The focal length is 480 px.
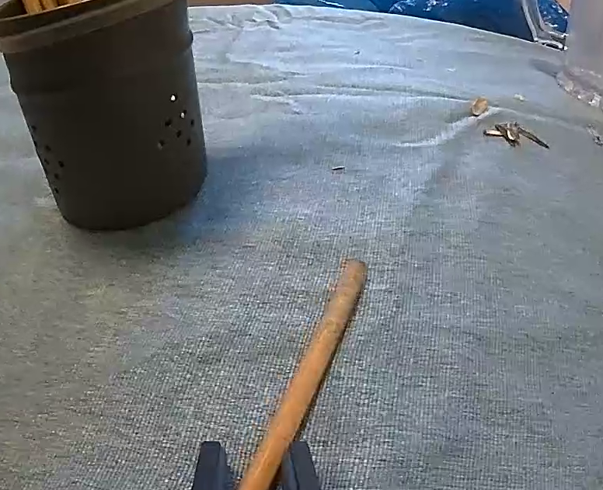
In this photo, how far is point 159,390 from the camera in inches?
5.43

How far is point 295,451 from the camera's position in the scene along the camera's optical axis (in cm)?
10.9

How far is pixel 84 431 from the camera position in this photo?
126 mm

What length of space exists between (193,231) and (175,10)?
90mm

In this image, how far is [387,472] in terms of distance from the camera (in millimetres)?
120

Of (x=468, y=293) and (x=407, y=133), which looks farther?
(x=407, y=133)

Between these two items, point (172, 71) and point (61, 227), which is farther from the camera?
point (61, 227)

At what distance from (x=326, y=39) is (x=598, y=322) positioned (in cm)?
30.9

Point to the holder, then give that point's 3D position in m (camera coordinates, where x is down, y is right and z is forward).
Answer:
[111, 106], at (-0.052, -0.066, 0.158)

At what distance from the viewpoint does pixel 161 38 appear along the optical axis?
0.155 m

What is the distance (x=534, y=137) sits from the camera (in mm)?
264

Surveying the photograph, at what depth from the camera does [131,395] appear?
136 millimetres

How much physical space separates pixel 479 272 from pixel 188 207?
0.410ft

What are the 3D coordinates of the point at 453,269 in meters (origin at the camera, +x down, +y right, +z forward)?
(0.008, 0.059, 0.179)

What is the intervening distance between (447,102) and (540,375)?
200mm

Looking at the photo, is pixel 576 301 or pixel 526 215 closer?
pixel 576 301

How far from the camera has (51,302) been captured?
0.165 m

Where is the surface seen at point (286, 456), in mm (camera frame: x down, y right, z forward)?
(52, -3, 109)
